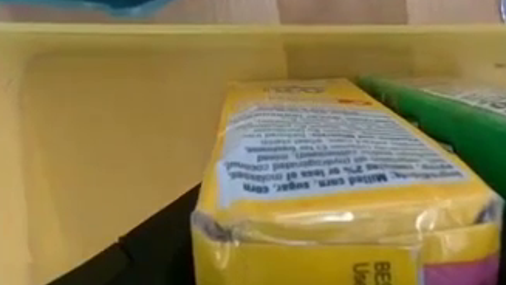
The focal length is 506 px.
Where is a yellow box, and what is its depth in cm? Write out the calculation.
Position in the image: (326, 204)
Endpoints: (192, 238), (500, 238)
Size in pixels = 500 - 192 = 308 px
Physical size ~ 3.9 cm
Depth = focal length * physical size / size in pixels = 506 * 3.9 / 308 = 6.4 cm
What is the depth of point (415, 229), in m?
0.062
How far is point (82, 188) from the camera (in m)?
0.186
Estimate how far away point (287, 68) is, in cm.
18.5
